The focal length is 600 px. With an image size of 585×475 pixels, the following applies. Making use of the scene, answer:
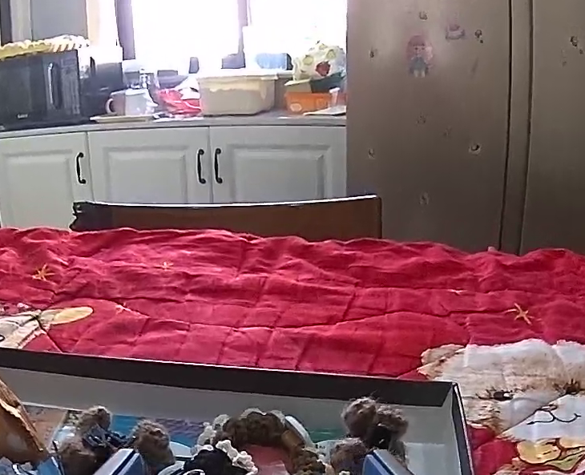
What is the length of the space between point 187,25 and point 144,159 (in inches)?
27.01

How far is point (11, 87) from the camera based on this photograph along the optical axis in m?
2.009

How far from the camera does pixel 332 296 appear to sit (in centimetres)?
52.0

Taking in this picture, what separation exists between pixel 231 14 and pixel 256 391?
2.137m

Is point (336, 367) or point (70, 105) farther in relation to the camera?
point (70, 105)

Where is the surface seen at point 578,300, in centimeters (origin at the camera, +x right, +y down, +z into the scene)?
(26.3, 5.1, 50.4)

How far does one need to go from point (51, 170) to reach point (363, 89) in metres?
1.202

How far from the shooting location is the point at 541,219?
1389 millimetres

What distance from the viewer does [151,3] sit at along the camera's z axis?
7.501ft

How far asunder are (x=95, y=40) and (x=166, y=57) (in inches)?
11.90

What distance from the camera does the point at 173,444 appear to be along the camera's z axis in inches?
12.17

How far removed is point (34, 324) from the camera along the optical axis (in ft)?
1.581

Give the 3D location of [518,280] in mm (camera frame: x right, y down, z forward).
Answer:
(223, 38, 560)

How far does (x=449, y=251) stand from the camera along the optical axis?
63.6 centimetres

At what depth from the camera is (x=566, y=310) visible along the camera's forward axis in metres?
0.483

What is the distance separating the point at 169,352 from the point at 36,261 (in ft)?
0.887

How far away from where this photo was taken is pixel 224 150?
1888mm

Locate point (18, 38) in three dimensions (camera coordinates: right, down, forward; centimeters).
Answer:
(-114.1, -88.4, 226.0)

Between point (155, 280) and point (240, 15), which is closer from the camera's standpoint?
point (155, 280)

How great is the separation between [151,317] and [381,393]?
239 mm

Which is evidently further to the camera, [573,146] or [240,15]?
[240,15]

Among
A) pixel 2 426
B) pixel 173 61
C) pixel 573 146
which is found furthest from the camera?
pixel 173 61

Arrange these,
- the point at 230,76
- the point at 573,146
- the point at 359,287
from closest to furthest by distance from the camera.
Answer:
the point at 359,287 → the point at 573,146 → the point at 230,76
